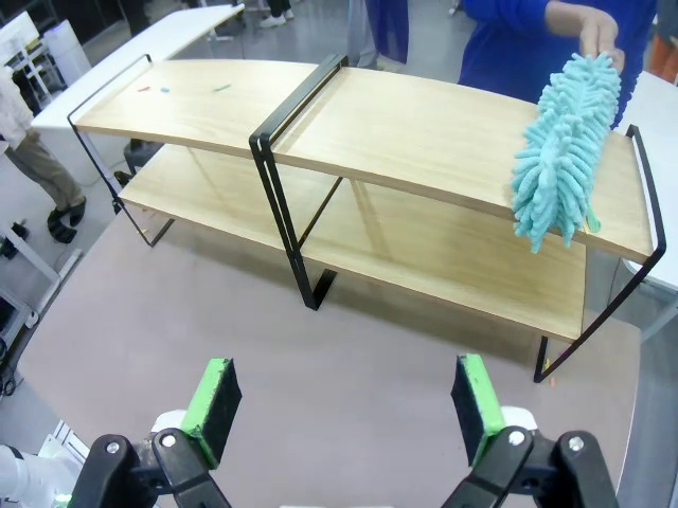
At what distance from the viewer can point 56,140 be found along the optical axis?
272.0cm

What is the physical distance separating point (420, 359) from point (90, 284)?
72.2cm

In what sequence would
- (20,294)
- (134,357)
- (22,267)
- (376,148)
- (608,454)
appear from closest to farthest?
1. (376,148)
2. (608,454)
3. (134,357)
4. (20,294)
5. (22,267)

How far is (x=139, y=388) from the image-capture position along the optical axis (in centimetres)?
59.7

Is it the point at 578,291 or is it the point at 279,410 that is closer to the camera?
the point at 578,291

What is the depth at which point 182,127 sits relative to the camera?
0.43 m

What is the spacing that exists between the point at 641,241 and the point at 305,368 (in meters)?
0.50

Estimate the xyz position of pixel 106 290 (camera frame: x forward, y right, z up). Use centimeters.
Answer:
(72.8, -51.1, -6.4)

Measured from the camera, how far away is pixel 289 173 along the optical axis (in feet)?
2.10

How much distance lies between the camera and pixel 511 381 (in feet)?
1.80

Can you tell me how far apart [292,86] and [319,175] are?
0.19 m

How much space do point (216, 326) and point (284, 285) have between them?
0.15m

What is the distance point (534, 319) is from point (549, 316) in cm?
2.2

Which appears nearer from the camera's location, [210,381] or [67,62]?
[210,381]

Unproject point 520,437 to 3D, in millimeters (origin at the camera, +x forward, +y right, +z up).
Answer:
(84, 47, -46)

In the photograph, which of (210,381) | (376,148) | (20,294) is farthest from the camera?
(20,294)

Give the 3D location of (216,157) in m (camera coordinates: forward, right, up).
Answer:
(0.680, -0.233, 0.198)

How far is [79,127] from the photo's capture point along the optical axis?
1.626 feet

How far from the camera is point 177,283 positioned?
2.360ft

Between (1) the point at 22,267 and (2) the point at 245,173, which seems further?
(1) the point at 22,267

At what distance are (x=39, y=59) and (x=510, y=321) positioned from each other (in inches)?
223.66

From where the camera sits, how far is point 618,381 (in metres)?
0.51

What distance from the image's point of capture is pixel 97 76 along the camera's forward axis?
148.9 cm
